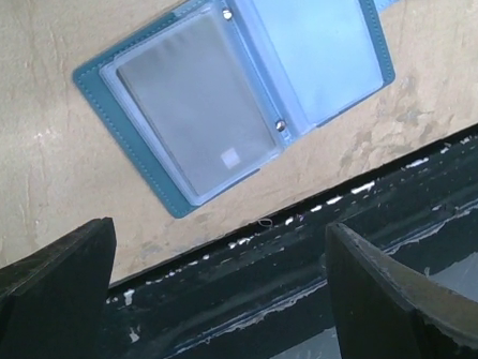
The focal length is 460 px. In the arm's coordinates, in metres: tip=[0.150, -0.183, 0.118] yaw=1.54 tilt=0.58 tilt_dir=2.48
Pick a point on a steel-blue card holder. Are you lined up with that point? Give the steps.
Steel-blue card holder: at (263, 58)
Where the gripper would land: (154, 132)
Gap right in the image ~ 0.059 m
Gap up in the image ~ 0.034 m
Image right, in the arm's axes = (cos(yaw), sin(yaw)) = (cos(1.54), sin(1.54)) = (0.031, 1.000)
Image up, in the arm's axes = (-sin(yaw), cos(yaw)) = (-1.000, 0.031)
Move = gap right * image right + gap up * image up = 0.059 * (0.031, 1.000) + 0.034 * (-1.000, 0.031) = (-0.032, 0.060) m
Goal = tip + move = (0.150, -0.183) + (-0.032, 0.060) = (0.118, -0.123) m
Length of the move = sqrt((-0.032)**2 + 0.060**2) = 0.068 m
Lined up (within 0.02 m)? 0.068 >= 0.02, so no
